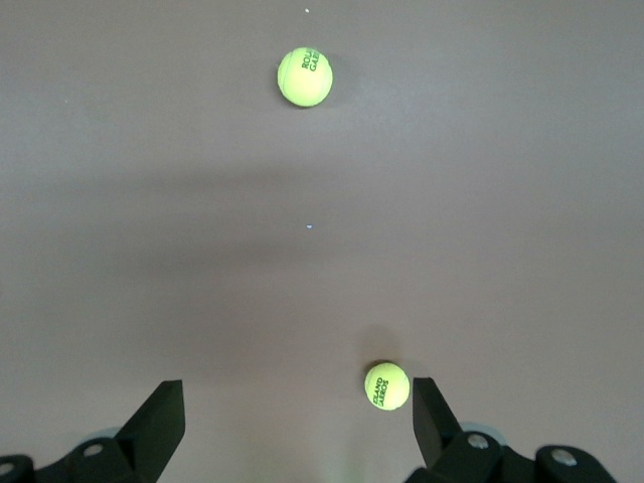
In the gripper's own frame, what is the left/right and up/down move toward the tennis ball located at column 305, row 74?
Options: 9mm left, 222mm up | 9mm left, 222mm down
9mm left, 222mm up
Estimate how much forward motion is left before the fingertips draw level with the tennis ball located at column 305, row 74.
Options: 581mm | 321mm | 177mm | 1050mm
321mm
